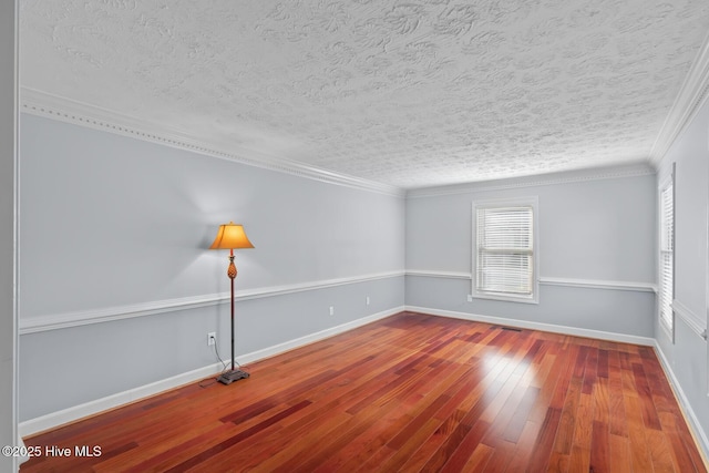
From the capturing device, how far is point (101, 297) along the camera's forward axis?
9.11 feet

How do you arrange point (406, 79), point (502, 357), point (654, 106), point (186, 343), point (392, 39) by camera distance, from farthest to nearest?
point (502, 357), point (186, 343), point (654, 106), point (406, 79), point (392, 39)

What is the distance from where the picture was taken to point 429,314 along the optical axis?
6.37 meters

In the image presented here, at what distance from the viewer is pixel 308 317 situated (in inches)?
182

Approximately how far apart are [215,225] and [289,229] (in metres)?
1.03

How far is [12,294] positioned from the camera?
0.55 m

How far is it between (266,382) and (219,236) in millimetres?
1483

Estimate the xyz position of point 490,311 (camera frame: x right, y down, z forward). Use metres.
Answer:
(2.24, 1.24, 5.73)

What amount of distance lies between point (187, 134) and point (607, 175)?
5.23m

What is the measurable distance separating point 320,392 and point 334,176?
9.68 ft

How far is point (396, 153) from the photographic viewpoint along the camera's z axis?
4.02 metres

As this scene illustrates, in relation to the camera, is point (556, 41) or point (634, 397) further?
point (634, 397)

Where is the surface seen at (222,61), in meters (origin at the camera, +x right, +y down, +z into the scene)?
(-0.76, -1.01, 2.00)

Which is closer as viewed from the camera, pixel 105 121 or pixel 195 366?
pixel 105 121

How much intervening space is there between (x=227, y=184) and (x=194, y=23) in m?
2.18

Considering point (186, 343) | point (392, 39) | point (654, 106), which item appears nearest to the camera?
point (392, 39)

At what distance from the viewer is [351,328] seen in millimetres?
5332

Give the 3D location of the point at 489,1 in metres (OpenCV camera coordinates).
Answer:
(0.58, -1.02, 1.50)

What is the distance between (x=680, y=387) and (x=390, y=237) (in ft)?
13.8

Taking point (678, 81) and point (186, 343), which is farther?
point (186, 343)

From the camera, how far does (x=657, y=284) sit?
429 centimetres

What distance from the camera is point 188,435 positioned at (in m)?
2.46

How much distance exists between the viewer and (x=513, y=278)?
5.58m
